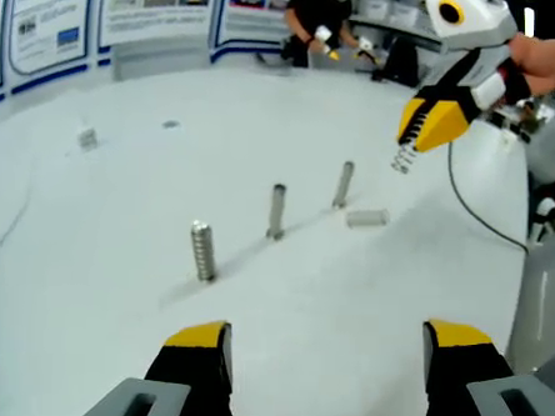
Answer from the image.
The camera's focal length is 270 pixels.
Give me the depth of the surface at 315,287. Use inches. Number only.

8.5

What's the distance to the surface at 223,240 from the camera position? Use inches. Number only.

9.8

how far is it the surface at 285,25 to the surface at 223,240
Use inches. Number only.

103.7

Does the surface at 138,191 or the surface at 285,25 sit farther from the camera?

surface at 285,25

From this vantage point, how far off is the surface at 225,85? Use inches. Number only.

29.6

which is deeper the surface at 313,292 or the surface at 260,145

surface at 260,145

